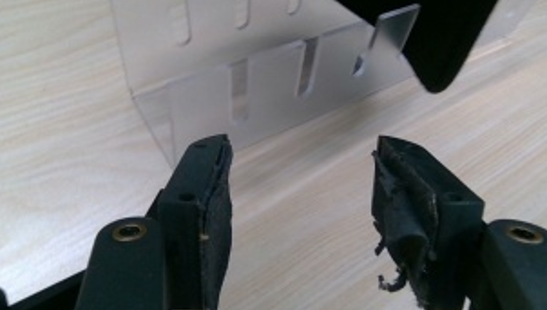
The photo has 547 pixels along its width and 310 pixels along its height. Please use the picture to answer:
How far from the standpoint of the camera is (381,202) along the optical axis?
0.330ft

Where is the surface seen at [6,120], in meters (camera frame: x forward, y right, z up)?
(0.214, -0.147, 0.019)

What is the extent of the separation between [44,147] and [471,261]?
208mm

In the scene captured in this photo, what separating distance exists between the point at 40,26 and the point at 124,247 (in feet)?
0.838

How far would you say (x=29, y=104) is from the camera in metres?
0.222

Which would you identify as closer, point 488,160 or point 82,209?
point 82,209

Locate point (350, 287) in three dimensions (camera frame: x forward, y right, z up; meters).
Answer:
(0.187, 0.036, -0.063)

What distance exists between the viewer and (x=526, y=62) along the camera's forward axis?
12.35 inches

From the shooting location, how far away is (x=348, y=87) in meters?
0.236

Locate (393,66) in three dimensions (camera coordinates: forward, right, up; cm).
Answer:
(24.8, 7.6, 5.6)

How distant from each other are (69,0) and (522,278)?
0.317 meters

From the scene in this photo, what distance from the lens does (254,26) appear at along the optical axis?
0.244 metres

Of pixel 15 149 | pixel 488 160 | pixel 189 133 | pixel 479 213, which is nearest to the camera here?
pixel 479 213

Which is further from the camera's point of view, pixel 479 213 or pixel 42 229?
pixel 42 229

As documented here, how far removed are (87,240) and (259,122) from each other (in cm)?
10.1

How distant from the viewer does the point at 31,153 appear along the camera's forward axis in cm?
20.4

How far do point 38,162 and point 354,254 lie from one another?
0.552ft

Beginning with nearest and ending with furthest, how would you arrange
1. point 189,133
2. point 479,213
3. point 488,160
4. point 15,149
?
1. point 479,213
2. point 189,133
3. point 15,149
4. point 488,160

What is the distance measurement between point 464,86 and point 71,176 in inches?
10.39

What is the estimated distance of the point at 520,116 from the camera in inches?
10.80

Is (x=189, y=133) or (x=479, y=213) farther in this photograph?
(x=189, y=133)

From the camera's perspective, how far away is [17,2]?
272 mm

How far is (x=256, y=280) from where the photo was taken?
18.3 cm
